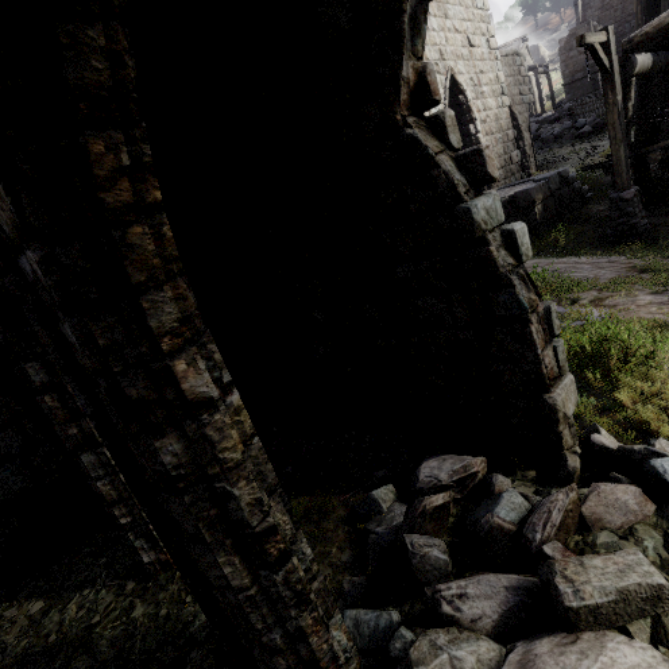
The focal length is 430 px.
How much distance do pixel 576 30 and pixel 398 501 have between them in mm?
44780

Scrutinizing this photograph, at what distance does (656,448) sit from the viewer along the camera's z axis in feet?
12.8

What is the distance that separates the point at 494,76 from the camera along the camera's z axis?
15879 mm

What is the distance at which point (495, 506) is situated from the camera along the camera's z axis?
11.4 feet

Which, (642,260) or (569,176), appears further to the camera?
(569,176)

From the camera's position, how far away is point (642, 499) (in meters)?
3.20

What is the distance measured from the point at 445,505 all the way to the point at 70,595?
450cm

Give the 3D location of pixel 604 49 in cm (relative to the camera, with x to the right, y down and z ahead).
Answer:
(607, -637, 937)

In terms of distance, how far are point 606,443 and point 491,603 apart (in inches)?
87.1

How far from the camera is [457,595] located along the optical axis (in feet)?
9.51

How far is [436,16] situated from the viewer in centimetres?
1336

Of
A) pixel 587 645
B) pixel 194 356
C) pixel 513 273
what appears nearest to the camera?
pixel 194 356

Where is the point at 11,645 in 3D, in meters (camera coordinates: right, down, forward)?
(-3.42, 3.32, 4.78)

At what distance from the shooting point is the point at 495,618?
9.14ft

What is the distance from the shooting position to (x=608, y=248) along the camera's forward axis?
10.3 metres

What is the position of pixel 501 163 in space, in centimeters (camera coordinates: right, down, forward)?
(633, -641, 1598)

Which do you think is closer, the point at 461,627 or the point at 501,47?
the point at 461,627

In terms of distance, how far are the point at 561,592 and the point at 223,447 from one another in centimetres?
218

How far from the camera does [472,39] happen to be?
48.2 feet

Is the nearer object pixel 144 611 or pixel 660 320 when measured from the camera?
pixel 144 611

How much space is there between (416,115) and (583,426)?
3915mm

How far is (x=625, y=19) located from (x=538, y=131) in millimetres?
24331

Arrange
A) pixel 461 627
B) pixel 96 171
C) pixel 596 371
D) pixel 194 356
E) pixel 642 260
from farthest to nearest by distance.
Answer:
pixel 642 260, pixel 596 371, pixel 461 627, pixel 194 356, pixel 96 171
